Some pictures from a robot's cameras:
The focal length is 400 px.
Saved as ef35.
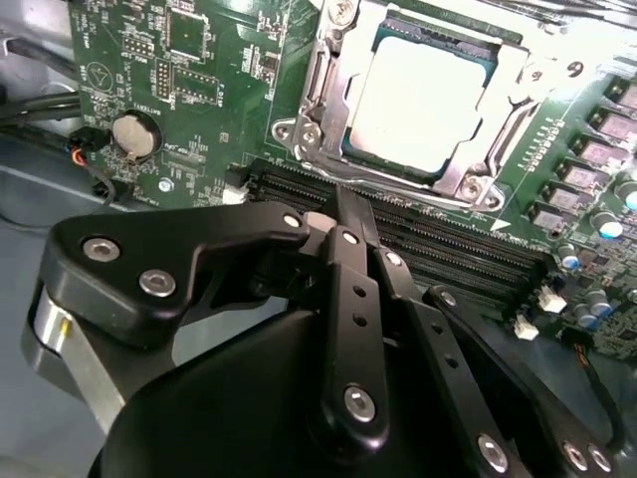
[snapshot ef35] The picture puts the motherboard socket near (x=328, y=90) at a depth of 0.149 m.
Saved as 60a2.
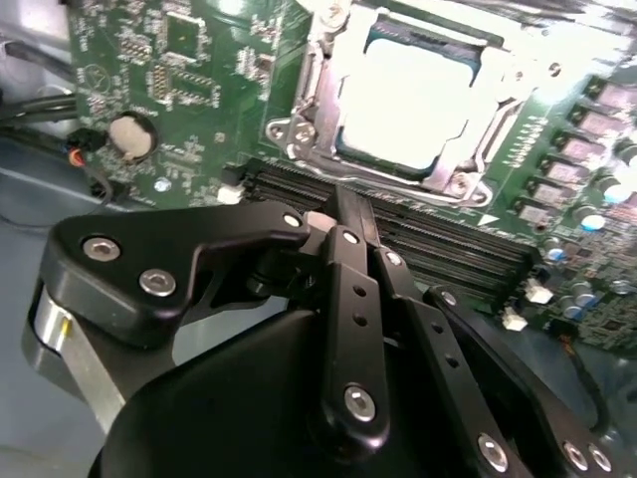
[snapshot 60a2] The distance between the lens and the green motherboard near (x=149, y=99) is 0.176 m.
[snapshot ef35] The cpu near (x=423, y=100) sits 0.142 m from the camera.
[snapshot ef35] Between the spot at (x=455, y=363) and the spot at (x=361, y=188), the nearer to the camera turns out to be the spot at (x=455, y=363).
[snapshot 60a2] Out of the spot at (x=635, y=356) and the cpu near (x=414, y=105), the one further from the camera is the spot at (x=635, y=356).
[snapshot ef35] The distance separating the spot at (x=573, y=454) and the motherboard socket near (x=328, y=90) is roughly 0.130 m.
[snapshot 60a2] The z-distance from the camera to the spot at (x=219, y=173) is 0.192 m.
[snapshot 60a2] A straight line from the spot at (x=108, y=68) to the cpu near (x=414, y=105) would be 0.132 m long.
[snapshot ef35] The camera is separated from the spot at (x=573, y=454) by 0.076 m.
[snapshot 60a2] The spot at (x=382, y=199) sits 0.182 m from the camera.
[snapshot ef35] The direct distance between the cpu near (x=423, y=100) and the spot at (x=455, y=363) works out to 0.097 m.
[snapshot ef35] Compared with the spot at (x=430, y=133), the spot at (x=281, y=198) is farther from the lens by 0.035 m.
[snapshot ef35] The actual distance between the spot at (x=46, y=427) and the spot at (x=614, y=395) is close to 0.231 m.
